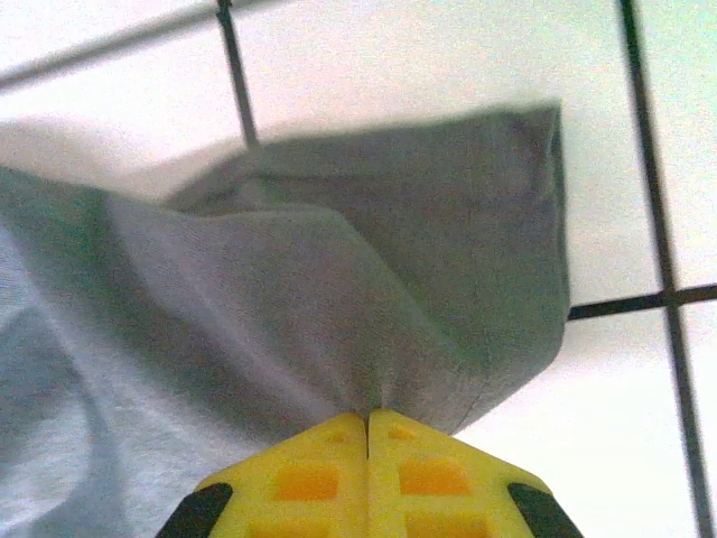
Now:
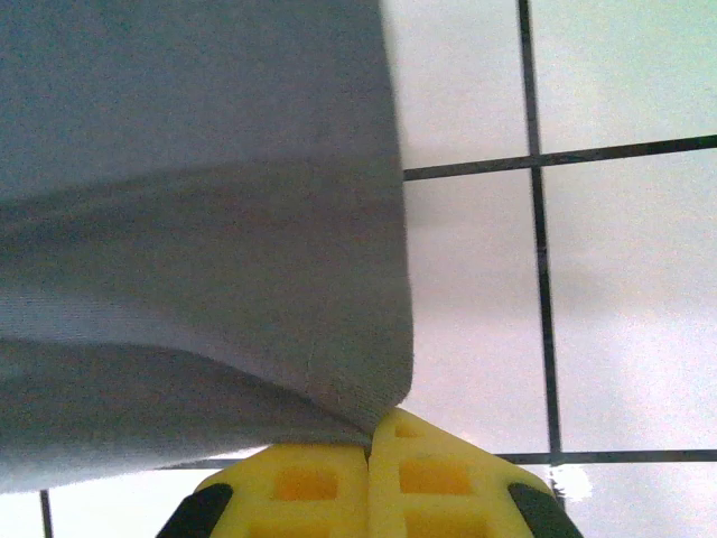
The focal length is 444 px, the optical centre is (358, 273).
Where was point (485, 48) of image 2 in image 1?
[591, 157]
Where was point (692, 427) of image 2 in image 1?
out of view
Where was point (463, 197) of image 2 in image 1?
[575, 350]
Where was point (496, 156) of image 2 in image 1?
[616, 295]
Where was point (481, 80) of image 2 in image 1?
[588, 198]
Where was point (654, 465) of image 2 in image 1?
out of view
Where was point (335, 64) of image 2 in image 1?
[393, 196]
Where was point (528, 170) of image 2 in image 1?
[663, 311]
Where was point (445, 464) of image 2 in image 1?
on the gripper
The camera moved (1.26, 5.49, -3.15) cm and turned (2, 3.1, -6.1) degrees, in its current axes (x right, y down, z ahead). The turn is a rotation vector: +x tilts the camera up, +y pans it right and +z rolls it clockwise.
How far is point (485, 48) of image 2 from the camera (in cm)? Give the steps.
In image 1: (591, 157)
Lens distortion: small
Without the rotation = (591, 157) rotated by (-2, -3.1, 6.1) degrees = (569, 199)
Shift in y = 199 - 48 = 151 px
Pixels from centre = 199 - 273 = -74 px
Depth = (focal length * move down - pixels from centre * move ahead) / shift = (444 * 5.49 - (-74) * (-3.15)) / 151 = (2437.56 - 233.1) / 151 = 2204.46 / 151 = 14.6 cm
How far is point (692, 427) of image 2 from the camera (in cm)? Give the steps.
In image 1: out of view, so can't triangulate
Depth ~ 14.2 cm
